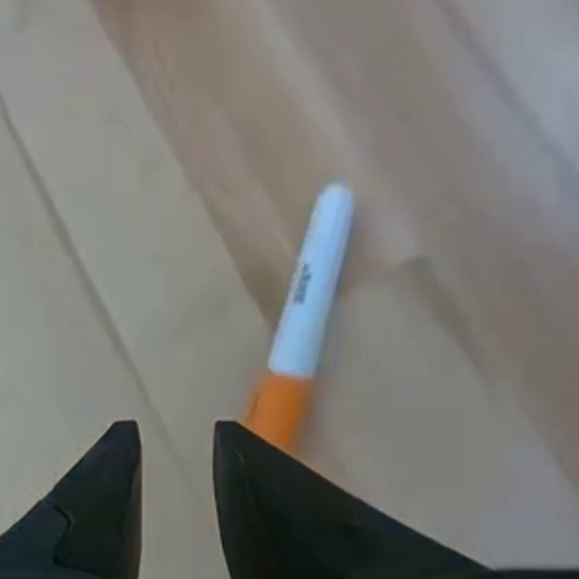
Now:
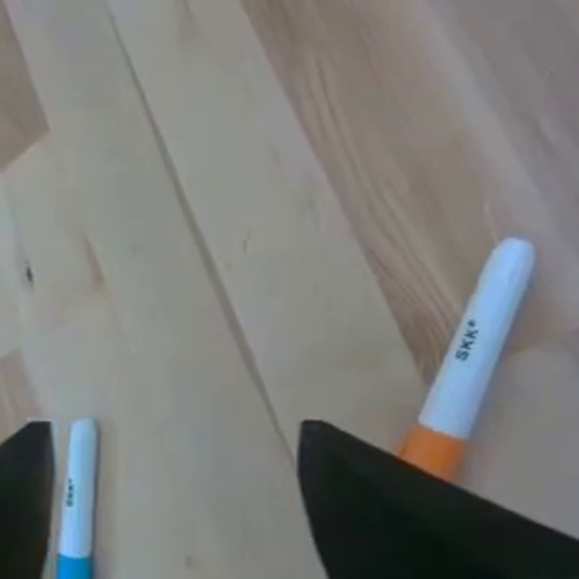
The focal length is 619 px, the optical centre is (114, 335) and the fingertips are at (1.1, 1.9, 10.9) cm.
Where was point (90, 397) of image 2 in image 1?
out of view
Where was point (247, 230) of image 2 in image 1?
[98, 197]
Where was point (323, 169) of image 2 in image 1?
[163, 134]
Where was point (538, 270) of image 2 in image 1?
[358, 212]
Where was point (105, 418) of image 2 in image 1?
out of view
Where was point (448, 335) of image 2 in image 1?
[287, 280]
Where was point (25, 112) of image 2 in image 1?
out of view
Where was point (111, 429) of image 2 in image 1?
out of view
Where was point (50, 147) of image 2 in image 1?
out of view
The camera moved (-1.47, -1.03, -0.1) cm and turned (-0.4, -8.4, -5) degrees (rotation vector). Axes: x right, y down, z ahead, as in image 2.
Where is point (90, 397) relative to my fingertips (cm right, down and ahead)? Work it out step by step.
Same point in image 1: out of view, so can't triangulate
Depth ≈ 23.2 cm
Right of the camera = (x - centre x) × depth / focal length = (90 - 114) × 23.2 / 619 = -0.9 cm
Down from the camera = (y - centre y) × depth / focal length = (397 - 335) × 23.2 / 619 = 2.3 cm
From the fingertips = (right, down, depth) - fingertips = (-0.9, 2.3, 23.2) - (1.1, 1.9, 10.9) = (-2.0, 0.4, 12.3) cm
Between the fingers? no
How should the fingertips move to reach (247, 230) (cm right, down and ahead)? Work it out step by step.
Same point in image 1: (98, 197)
Lens distortion: small
With the camera's turn undone = (98, 197) rotated by (0.4, 8.4, 5) degrees = (202, 194)
Parallax in x = 202 - 247 = -45 px
Pixels from centre = 202 - 114 = 88 px
Depth = (focal length × move right - pixels from centre × move ahead) / parallax = (619 × (-1.47) - 88 × (-0.1)) / (-45) = (-909.93 - (-8.8)) / (-45) = -901.13 / (-45) = 20.0 cm
Right of the camera = (x - centre x) × depth / focal length = (247 - 114) × 20.0 / 619 = 4.3 cm
Down from the camera = (y - centre y) × depth / focal length = (230 - 335) × 20.0 / 619 = -3.4 cm
From the fingertips = (right, down, depth) - fingertips = (4.3, -3.4, 20.0) - (1.1, 1.9, 10.9) = (3.2, -5.3, 9.1) cm
Between the fingers? no
